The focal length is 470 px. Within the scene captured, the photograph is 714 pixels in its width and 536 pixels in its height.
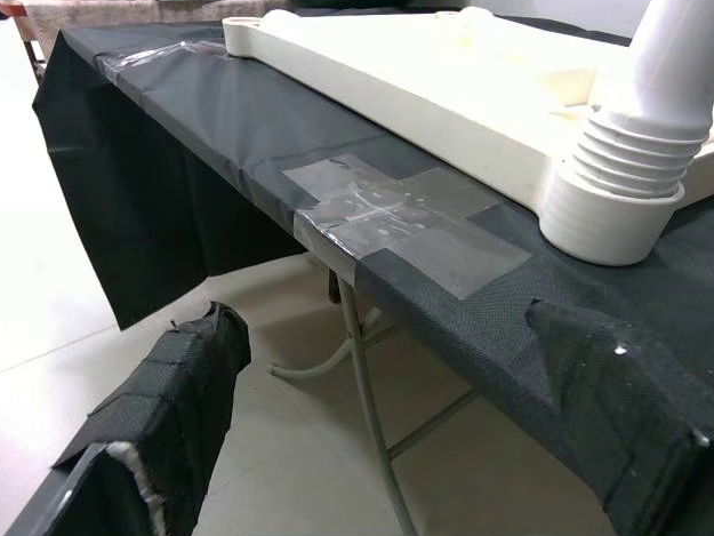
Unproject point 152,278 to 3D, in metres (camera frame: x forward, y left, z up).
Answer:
(0.904, 0.400, -0.020)

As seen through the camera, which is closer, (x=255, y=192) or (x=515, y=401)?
(x=515, y=401)

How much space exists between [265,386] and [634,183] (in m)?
0.907

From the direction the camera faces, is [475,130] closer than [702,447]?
No

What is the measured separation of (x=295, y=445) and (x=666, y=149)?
0.845 metres

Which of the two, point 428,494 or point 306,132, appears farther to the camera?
point 428,494

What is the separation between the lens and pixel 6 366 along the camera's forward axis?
1.000 m

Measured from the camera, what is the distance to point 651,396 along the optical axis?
6.6 centimetres

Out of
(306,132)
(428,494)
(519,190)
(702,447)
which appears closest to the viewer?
(702,447)

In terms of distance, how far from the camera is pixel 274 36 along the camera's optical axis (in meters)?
0.503

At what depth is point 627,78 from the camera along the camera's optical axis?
18.9cm

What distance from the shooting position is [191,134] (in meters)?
0.362

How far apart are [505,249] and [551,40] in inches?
18.31

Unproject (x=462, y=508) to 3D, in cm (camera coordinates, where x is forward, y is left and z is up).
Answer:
(80.8, -18.5, -42.3)

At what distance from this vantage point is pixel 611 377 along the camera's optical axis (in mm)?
75

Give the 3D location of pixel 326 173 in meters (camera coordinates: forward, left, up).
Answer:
(0.306, 0.020, 0.063)

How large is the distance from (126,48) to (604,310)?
1.985 feet

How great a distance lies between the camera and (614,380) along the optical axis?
7.4cm

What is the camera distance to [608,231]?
214 mm

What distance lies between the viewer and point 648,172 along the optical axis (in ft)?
0.635

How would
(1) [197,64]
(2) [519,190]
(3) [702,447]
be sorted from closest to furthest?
(3) [702,447] < (2) [519,190] < (1) [197,64]

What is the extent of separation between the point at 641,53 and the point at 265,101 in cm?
32.1

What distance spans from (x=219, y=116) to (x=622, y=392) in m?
0.379
